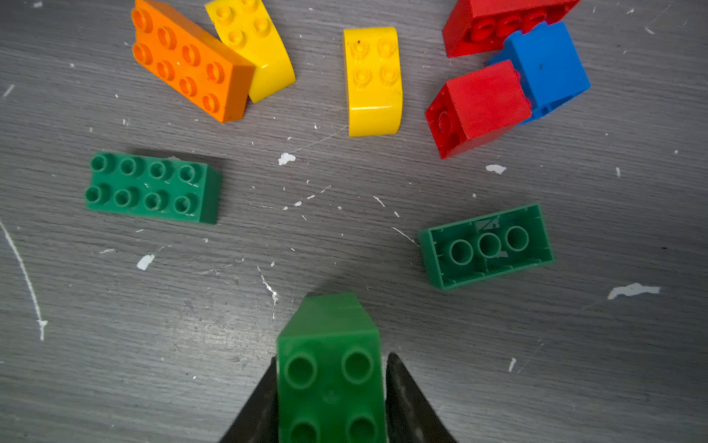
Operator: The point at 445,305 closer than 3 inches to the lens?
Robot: No.
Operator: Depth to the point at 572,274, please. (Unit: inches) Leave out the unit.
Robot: 6.1
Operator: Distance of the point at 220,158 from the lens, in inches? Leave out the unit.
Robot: 6.2
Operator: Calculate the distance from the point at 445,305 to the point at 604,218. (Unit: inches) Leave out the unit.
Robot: 4.6
